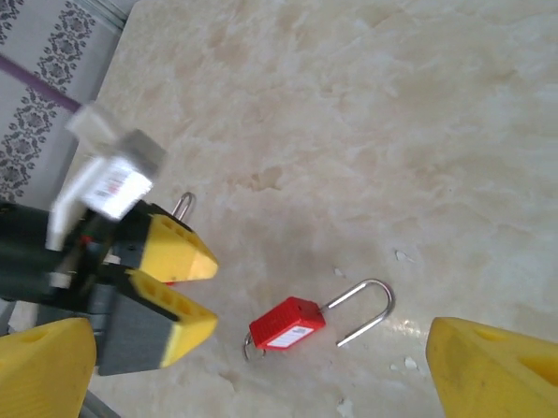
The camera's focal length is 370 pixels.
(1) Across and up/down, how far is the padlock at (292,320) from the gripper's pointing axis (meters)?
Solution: In gripper coordinates, pointing the fingers straight at the padlock at (292,320) calls for a shift of 0.024 m to the right and 0.123 m down.
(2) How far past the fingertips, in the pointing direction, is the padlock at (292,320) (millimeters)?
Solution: Around 131 mm forward.
